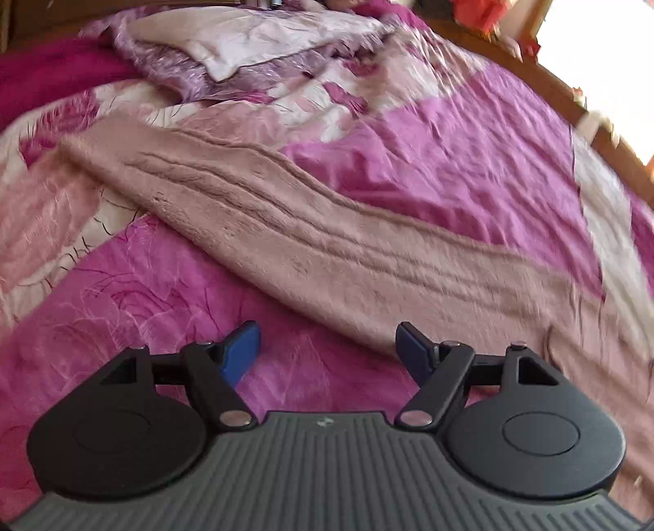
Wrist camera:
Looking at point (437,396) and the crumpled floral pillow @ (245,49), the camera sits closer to point (437,396).
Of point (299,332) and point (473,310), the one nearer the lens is point (299,332).
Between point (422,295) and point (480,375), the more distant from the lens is point (422,295).
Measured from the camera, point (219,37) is 32 cm away.
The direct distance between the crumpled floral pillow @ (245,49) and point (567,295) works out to 52 cm.
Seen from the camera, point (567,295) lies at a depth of 25 cm.
